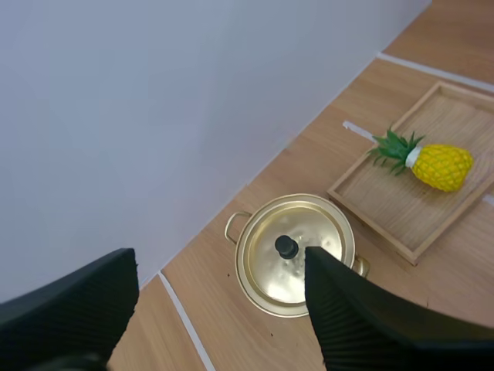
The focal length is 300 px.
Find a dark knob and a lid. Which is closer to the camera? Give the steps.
Dark knob: pixel (285, 245), depth ≈ 38.0 cm
Lid: pixel (296, 222), depth ≈ 42.1 cm
Comparison: 38.0 < 42.1
Answer: dark knob
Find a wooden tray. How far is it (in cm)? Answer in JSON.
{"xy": [407, 212], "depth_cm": 42.0}
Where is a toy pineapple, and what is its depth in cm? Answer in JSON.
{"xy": [441, 165], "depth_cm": 37.6}
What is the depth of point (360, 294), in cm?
7.4
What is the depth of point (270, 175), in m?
0.574
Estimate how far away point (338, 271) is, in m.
0.089
